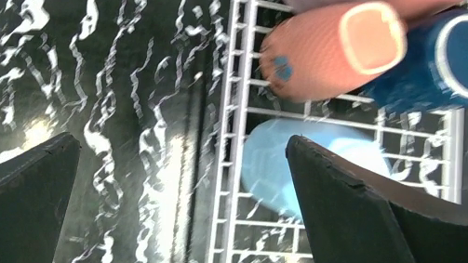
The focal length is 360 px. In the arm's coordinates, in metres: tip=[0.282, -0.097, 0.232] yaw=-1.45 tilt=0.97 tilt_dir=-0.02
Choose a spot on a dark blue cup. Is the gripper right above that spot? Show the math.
Dark blue cup: pixel (441, 72)
Spot straight below the gripper: (140, 132)
Gap right in the image ≈ 0.226 m
Gap up in the image ≈ 0.052 m
Image right, in the arm's axes = (cos(yaw), sin(yaw)) = (cos(-1.45), sin(-1.45)) = (0.121, -0.993)
Image up, in the arm's axes = (-sin(yaw), cos(yaw)) = (0.993, 0.121)
Move = gap right · image right + gap up · image up = 0.226 · (0.121, -0.993) + 0.052 · (0.993, 0.121) = (0.079, -0.218) m
New position = tip + move = (0.282, -0.097) + (0.079, -0.218) = (0.361, -0.315) m
Distance to move = √(0.079² + (-0.218)²) = 0.232 m
Lined up (within 0.02 m)? 0.232 ≥ 0.02, so no
